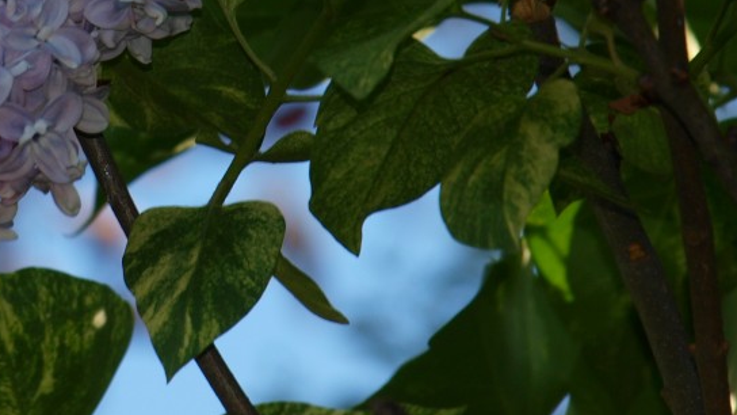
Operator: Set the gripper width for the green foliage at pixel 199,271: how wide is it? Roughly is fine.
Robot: 3 centimetres, roughly.
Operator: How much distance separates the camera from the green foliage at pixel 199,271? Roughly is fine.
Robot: About 57 centimetres from the camera.
